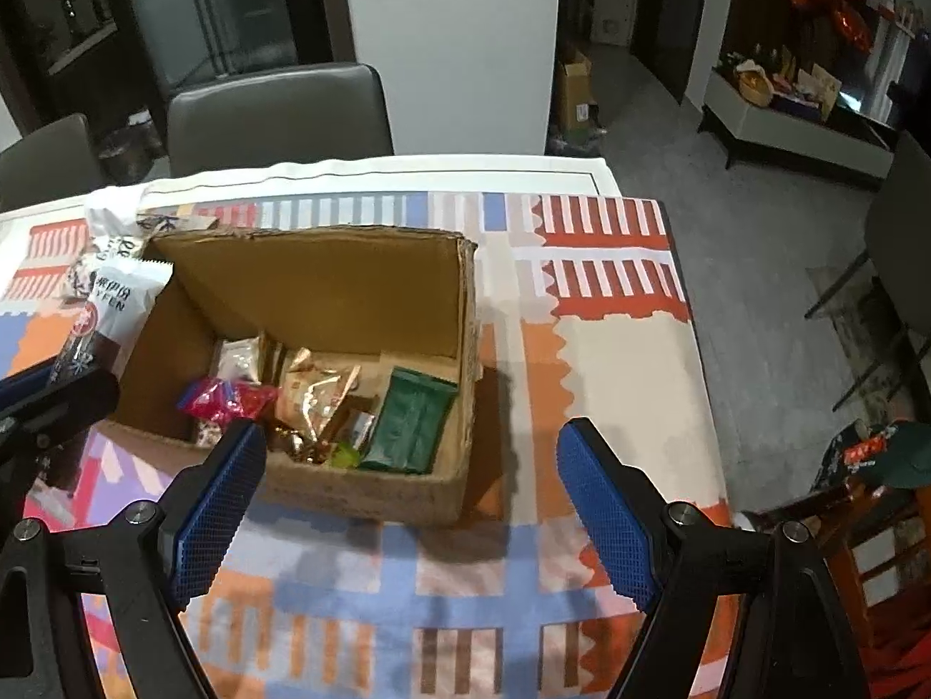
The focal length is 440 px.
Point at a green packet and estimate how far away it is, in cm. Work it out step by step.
Location: (414, 408)
Edges: (378, 415), (439, 436)
Span in pixels = √((439 − 378)² + (436 − 415)²) = 65 px
Actual span ≈ 4.9 cm
Distance = focal length × actual span / span in pixels = 440 × 4.9 / 65 = 33.2 cm
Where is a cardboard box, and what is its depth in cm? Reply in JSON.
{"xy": [573, 69], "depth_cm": 116.8}
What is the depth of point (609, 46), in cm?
276.6
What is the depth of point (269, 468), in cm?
18.9
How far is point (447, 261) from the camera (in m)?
0.277
